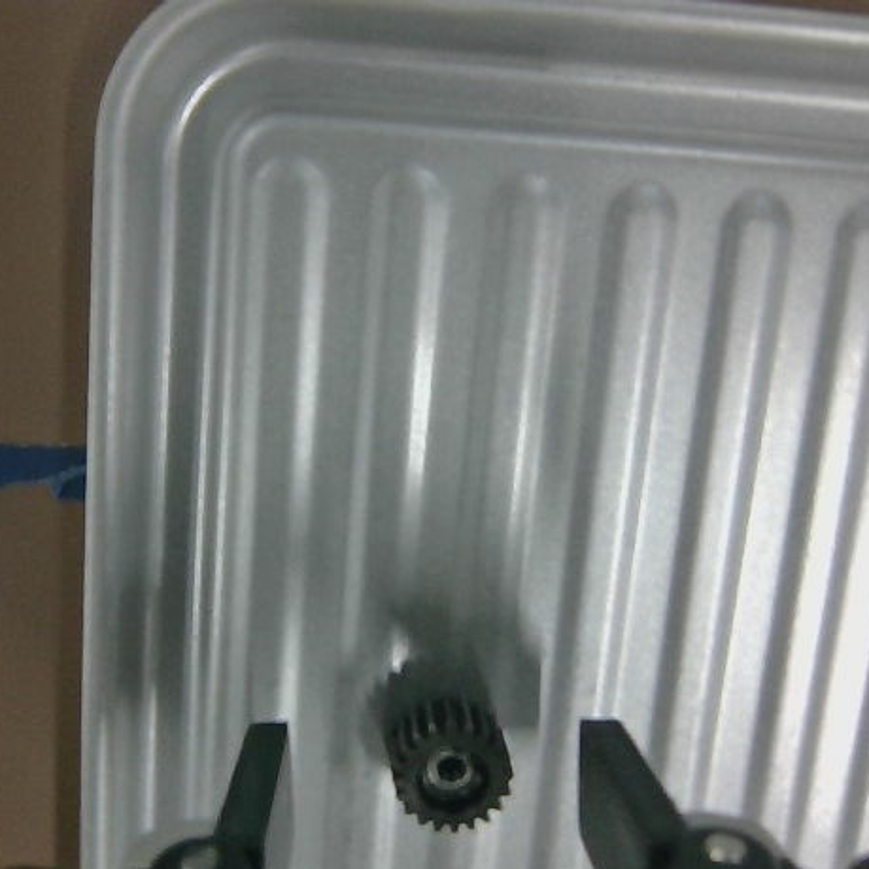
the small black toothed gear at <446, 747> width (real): 2.1 centimetres
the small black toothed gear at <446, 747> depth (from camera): 15.4 centimetres
